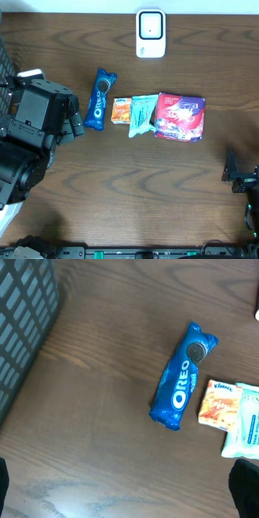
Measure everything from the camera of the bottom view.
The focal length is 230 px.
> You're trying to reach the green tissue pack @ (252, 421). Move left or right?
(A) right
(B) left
A
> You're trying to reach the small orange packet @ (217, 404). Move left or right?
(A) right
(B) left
A
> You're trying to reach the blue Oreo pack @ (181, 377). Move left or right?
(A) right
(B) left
A
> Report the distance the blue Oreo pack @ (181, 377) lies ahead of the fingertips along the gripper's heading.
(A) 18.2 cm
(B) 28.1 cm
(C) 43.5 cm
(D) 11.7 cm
B
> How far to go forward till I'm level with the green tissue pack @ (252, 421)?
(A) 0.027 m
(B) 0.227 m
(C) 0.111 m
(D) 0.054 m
B
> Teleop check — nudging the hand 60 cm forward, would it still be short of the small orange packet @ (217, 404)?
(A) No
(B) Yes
A
